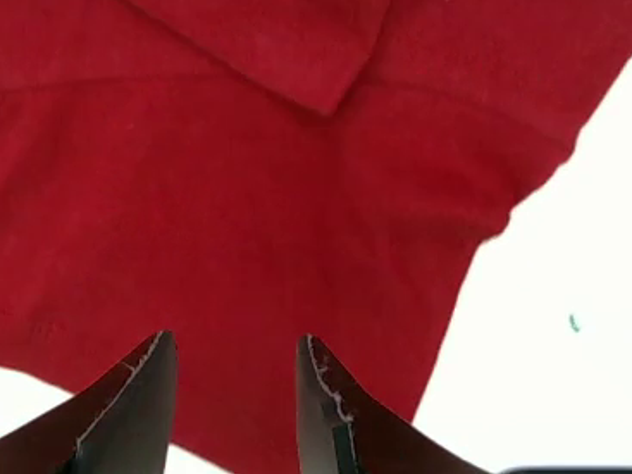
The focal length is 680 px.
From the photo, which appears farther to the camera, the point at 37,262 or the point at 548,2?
the point at 37,262

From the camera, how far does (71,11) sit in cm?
23.4

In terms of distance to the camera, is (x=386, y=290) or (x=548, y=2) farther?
(x=386, y=290)

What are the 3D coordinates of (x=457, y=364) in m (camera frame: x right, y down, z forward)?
(0.051, 0.046, 0.246)

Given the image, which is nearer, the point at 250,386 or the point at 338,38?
the point at 338,38

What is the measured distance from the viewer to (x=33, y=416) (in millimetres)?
270

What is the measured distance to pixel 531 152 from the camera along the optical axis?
22.5cm

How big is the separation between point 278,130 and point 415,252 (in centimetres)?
6.3

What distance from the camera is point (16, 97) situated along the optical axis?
240 mm

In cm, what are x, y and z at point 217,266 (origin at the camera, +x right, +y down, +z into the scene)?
(-3.6, 1.1, 24.5)

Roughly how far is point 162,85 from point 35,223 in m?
0.072

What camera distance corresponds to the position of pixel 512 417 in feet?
0.811

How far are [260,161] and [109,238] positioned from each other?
6.5 centimetres

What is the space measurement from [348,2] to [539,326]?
0.127m

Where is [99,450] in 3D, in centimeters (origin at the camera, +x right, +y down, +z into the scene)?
(-2.7, 2.6, 8.0)

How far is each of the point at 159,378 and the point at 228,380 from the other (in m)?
0.132

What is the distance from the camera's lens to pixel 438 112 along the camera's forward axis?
225mm

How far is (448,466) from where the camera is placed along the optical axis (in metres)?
0.080

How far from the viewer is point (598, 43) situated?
21.9cm

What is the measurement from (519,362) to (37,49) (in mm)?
205

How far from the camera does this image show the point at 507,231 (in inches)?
9.27
